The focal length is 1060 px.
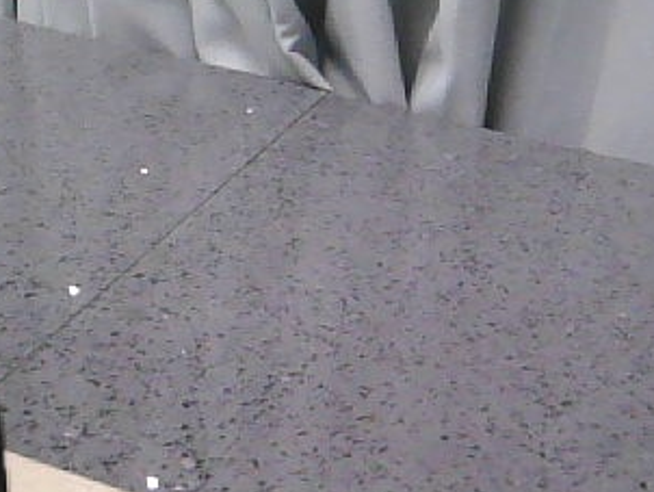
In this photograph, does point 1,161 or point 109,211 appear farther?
point 1,161

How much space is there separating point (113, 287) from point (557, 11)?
0.28 meters

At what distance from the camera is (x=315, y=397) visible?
33.9 cm

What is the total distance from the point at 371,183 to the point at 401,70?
3.92 inches

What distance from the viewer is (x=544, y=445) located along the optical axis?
1.072 ft

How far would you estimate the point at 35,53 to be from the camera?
0.58m

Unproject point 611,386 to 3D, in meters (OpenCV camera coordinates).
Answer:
(0.095, 0.047, 0.355)

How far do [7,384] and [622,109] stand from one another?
1.122 ft

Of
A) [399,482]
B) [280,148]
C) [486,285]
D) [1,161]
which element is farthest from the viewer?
[280,148]

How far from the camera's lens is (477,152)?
51.0 cm

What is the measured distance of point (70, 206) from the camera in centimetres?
43.3

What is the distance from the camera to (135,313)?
0.37 meters

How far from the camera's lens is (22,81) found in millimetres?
543

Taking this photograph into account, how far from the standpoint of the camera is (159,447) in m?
0.31

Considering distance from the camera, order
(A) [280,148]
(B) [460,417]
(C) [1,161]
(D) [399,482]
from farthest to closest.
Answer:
(A) [280,148] > (C) [1,161] > (B) [460,417] > (D) [399,482]

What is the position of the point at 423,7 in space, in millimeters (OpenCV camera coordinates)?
(49, -121, 532)

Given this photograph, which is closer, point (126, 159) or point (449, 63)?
point (126, 159)

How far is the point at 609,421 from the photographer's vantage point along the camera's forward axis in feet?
1.11

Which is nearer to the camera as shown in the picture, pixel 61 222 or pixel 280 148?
pixel 61 222

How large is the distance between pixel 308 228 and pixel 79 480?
0.18 metres

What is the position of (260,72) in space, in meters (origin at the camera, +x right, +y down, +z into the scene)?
(-0.036, -0.095, 0.576)

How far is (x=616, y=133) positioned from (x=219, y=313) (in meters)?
0.27

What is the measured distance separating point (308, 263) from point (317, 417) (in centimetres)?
9.2
